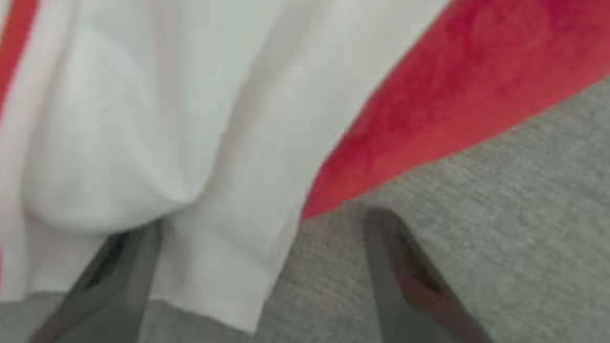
[INFO] pixel (557, 274) distance from lens (cm): 11.1
[INFO] pixel (346, 288) distance from lens (cm): 11.5
[INFO] pixel (596, 196) distance from lens (cm): 10.9
